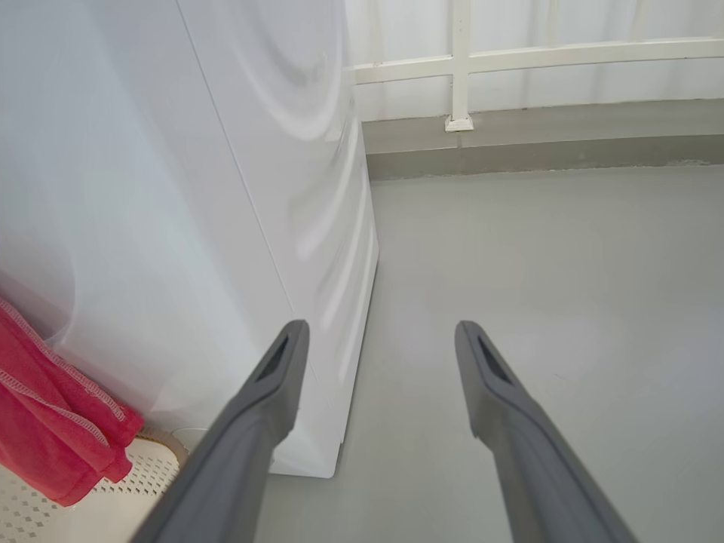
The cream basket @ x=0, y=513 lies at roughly 38.7 cm from the camera.
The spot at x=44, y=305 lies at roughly 29.1 cm from the camera.
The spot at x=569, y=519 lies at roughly 5.2 cm from the camera.
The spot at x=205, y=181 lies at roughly 20.0 cm from the camera.
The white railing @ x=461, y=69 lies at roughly 98.9 cm from the camera.
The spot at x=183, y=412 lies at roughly 33.9 cm from the camera.
